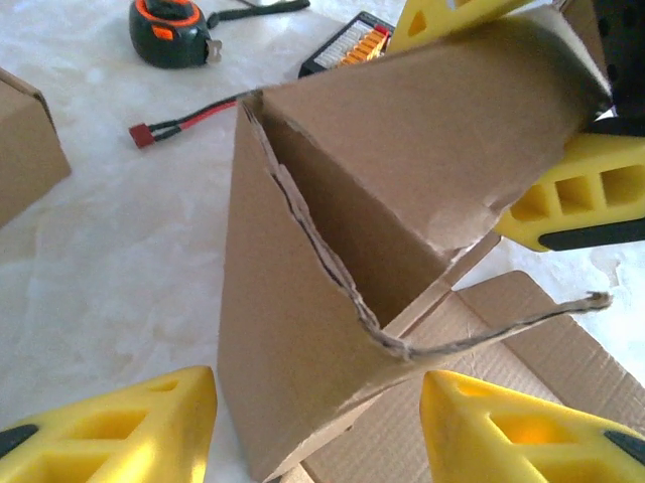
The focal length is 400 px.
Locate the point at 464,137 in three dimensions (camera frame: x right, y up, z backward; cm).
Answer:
(3.2, 2.3, -8.6)

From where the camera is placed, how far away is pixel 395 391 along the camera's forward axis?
8.18 inches

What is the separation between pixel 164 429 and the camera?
0.065m

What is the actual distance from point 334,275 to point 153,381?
0.049 m

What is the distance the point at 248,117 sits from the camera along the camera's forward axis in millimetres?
72

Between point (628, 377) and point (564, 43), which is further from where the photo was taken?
point (628, 377)

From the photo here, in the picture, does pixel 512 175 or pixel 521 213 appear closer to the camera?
pixel 512 175

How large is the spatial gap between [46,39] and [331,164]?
324mm

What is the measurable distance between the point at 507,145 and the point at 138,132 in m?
0.228

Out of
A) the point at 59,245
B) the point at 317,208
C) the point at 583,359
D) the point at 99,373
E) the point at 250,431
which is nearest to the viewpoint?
the point at 317,208

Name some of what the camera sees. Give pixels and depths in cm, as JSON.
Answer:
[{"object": "red-tipped lead", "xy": [141, 134], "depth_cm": 25.0}]

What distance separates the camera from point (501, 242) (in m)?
0.294

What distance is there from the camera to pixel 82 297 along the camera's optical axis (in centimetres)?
19.4

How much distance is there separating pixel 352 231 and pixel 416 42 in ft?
0.238

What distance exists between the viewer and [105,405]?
0.235 ft

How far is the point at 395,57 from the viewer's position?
3.69 inches

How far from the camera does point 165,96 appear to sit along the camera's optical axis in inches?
11.30

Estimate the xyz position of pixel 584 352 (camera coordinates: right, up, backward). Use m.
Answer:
(0.176, -0.071, -0.257)
